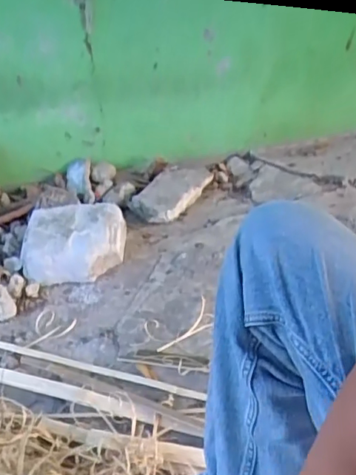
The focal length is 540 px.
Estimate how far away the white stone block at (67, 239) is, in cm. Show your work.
Edge pixels: (22, 243), (126, 243)
True span: about 25.8 cm
Span in pixels = 126 - 22 = 104 px
Distance from the camera = focal length * true span / span in pixels = 540 * 25.8 / 104 = 134.0 cm
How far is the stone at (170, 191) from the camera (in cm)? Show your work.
Edge pixels: (143, 220), (204, 167)
True span: about 22.4 cm
Span in pixels = sqrt((204 - 143)^2 + (220 - 167)^2) = 81 px
Distance from the camera = focal length * true span / span in pixels = 540 * 22.4 / 81 = 149.3 cm
